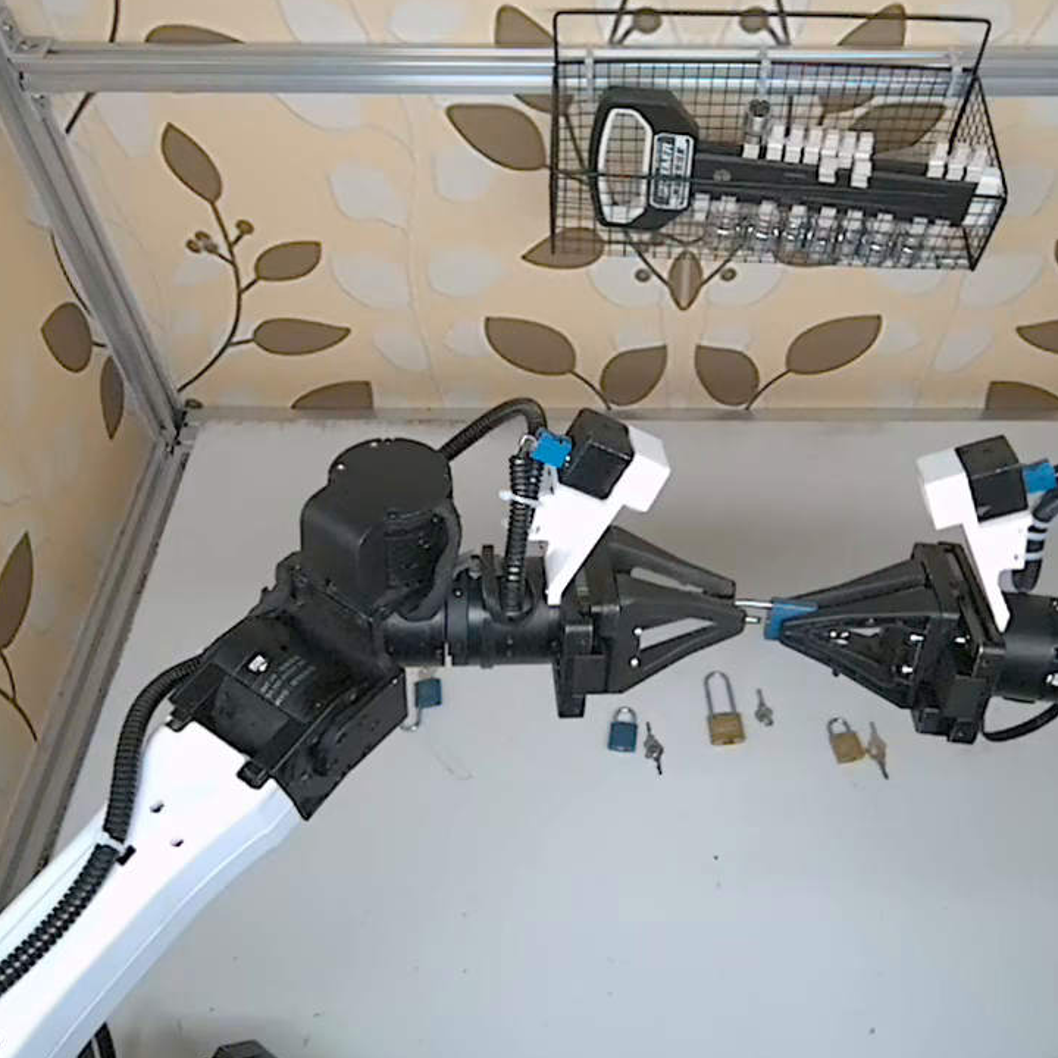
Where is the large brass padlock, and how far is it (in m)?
(726, 726), 0.972 m
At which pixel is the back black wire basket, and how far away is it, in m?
(747, 140), 0.832 m
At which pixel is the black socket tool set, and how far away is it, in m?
(788, 187), 0.847 m
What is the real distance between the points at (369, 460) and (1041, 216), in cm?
82.3
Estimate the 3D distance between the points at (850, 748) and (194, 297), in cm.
81.2
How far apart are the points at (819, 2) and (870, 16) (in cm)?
4.6
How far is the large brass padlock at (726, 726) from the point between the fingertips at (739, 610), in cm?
41.4
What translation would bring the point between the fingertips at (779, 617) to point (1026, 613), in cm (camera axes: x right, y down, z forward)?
12.5, -0.4, -1.9
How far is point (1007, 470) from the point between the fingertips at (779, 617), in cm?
14.0
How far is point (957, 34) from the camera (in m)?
0.924
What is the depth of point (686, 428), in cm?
125.1
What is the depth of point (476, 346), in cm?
119.6
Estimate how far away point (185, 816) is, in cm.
45.2
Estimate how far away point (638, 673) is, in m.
0.563
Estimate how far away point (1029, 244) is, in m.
1.084
